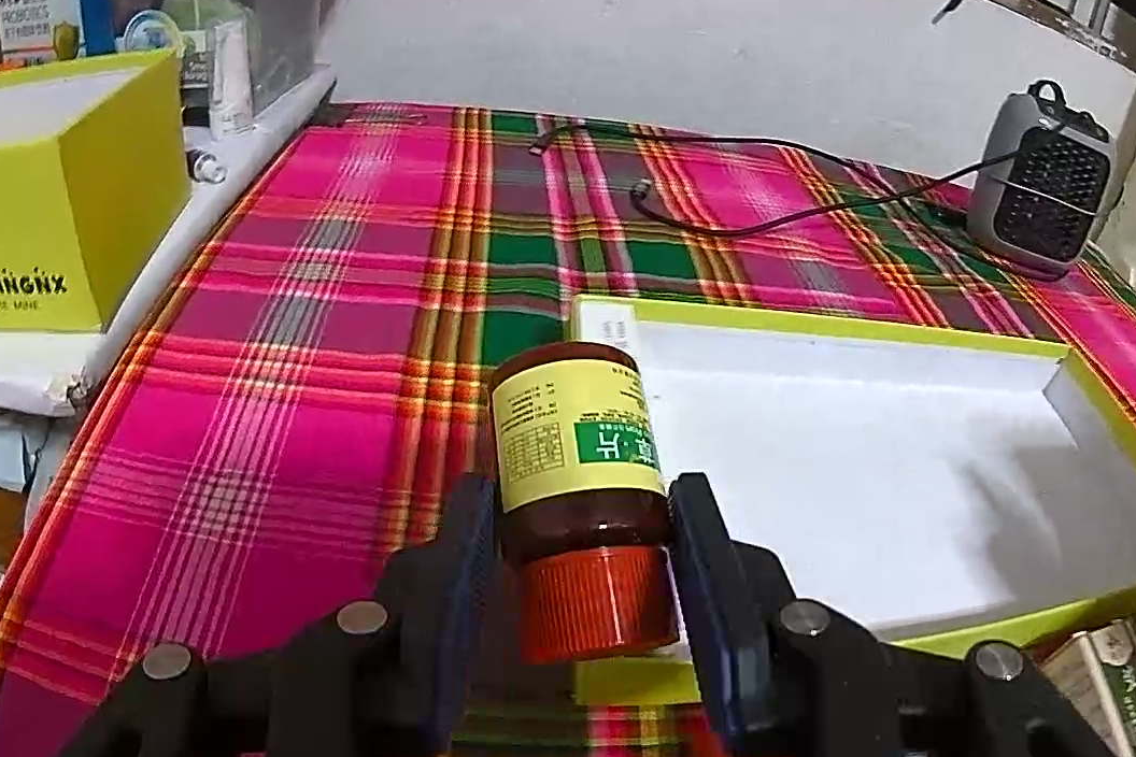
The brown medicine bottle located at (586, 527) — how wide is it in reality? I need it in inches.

About 1.1 in

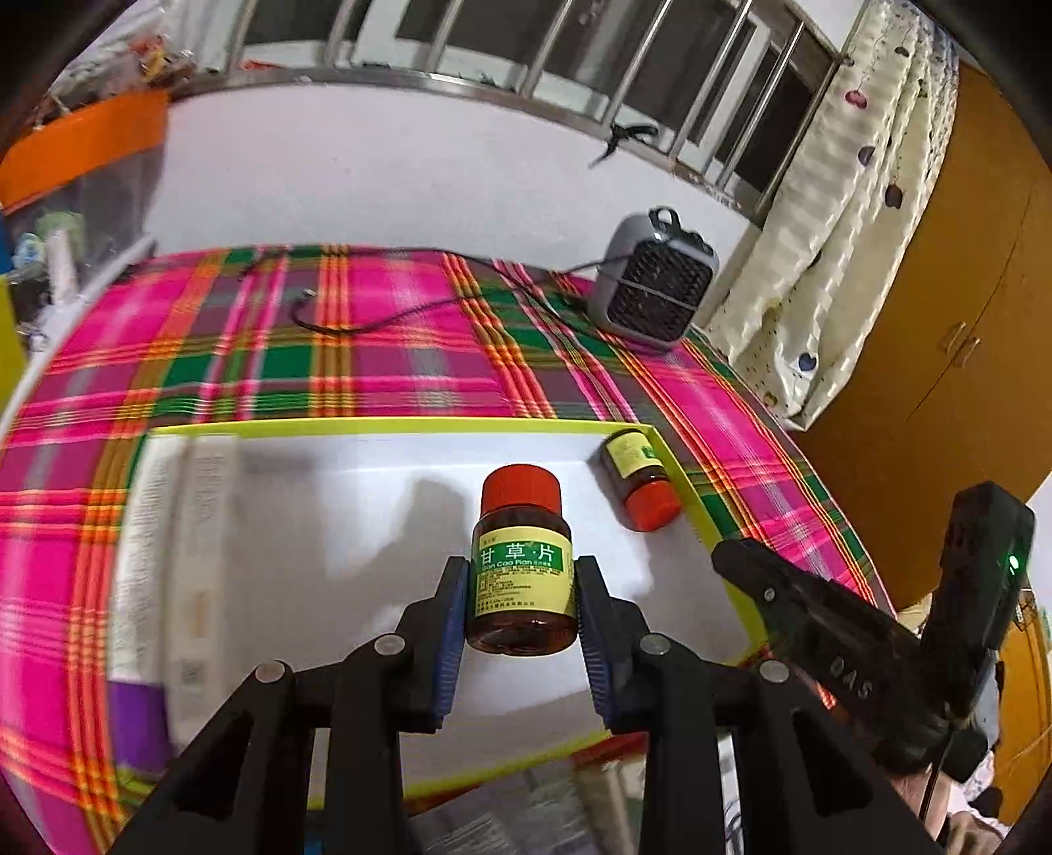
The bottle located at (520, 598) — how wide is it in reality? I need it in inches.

About 1.1 in

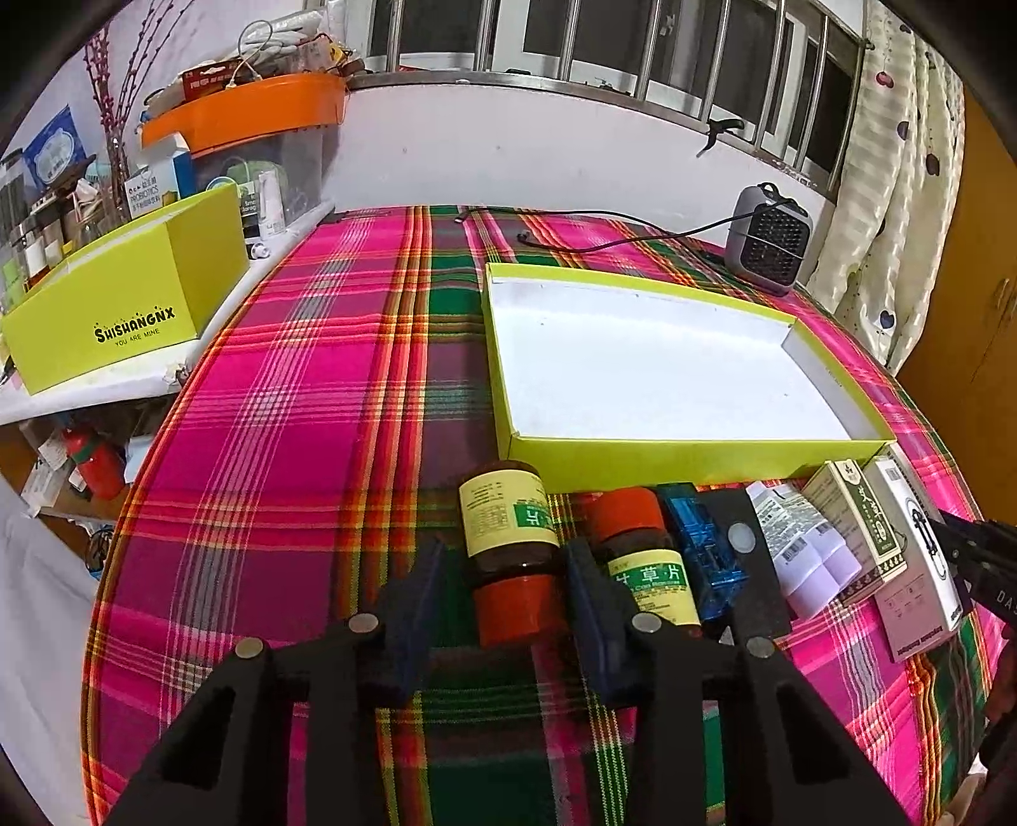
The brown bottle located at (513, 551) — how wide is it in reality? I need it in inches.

About 1.1 in

